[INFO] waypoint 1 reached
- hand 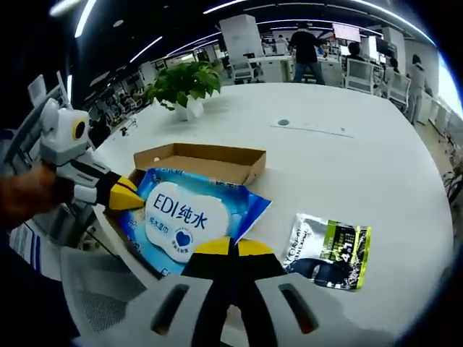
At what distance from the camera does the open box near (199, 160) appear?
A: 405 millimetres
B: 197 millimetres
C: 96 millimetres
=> A
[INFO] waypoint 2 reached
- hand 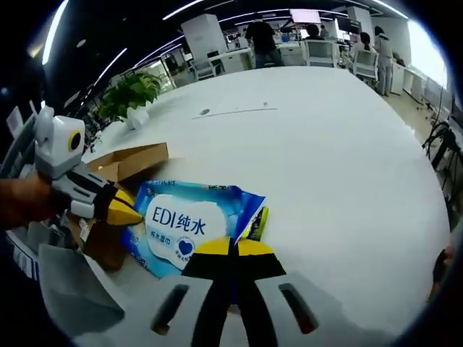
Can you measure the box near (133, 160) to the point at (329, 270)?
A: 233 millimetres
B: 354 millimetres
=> B
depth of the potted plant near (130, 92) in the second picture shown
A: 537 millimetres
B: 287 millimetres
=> A
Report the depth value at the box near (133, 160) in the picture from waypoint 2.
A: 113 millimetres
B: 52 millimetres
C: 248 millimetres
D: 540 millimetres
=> C
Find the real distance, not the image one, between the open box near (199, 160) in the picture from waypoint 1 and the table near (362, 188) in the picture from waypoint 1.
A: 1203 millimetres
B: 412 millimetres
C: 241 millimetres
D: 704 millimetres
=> B
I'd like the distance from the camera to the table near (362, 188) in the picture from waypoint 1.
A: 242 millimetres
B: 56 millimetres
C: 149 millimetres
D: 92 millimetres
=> A
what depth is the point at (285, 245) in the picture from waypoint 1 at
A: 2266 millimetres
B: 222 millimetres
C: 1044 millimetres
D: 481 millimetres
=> B
